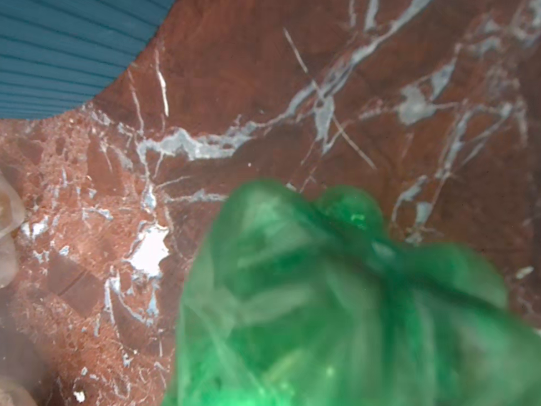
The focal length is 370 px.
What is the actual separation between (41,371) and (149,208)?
0.335ft

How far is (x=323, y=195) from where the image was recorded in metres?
0.107

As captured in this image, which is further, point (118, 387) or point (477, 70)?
point (118, 387)

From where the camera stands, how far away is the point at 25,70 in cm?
11.0

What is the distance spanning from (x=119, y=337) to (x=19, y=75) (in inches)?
3.65

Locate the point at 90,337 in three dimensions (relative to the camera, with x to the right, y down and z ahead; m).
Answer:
(-0.076, 0.053, 0.152)

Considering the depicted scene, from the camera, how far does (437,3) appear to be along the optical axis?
3.71 inches

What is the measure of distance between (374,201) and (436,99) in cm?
2.7

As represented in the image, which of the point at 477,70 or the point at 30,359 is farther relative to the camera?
the point at 30,359

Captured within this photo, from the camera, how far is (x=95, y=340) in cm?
15.1

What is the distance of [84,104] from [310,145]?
3.59 inches

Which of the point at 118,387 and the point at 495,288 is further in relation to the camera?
the point at 118,387

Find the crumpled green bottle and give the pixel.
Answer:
(317, 390)

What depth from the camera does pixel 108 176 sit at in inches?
5.56

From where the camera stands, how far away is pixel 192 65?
12.3cm

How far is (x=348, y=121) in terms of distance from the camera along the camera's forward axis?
104 mm

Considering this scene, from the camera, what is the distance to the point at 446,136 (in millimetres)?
95

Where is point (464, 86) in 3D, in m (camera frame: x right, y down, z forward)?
(0.045, -0.025, 0.093)
